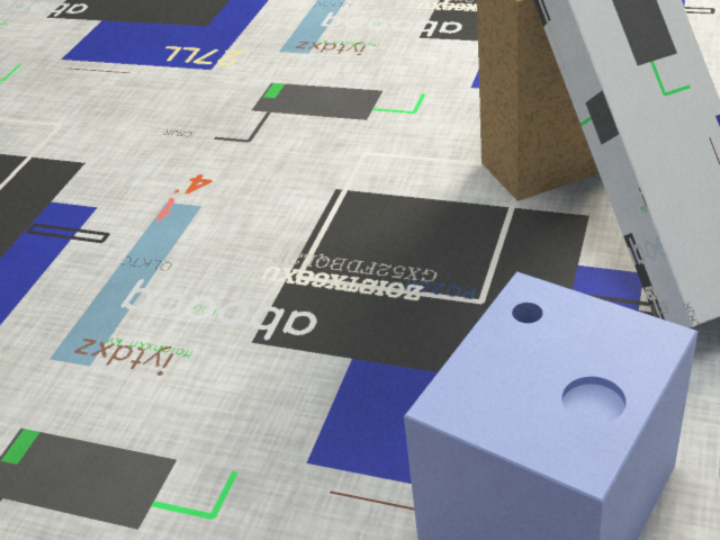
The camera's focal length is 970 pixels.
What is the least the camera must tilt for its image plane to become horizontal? 50 degrees
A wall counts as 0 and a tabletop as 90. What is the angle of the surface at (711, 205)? 46 degrees
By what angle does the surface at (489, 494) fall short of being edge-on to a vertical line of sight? 0 degrees
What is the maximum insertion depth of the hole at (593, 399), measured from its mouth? 0.3 cm
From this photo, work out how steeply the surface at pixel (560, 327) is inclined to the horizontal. 0 degrees
